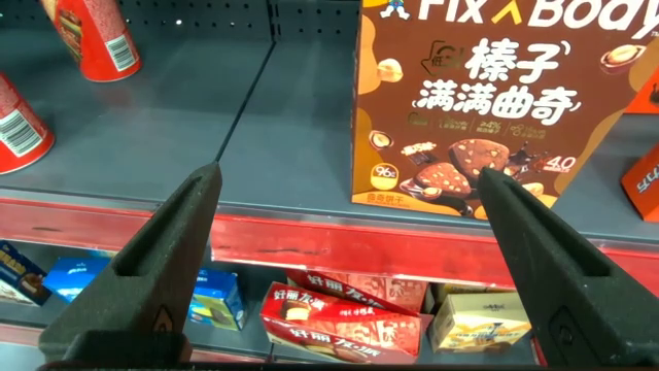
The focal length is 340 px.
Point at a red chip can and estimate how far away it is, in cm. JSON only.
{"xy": [88, 21], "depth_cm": 34.7}
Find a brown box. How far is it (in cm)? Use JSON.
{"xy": [499, 81], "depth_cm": 16.7}
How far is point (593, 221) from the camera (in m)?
0.246
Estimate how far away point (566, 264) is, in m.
0.079
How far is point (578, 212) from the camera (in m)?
0.251
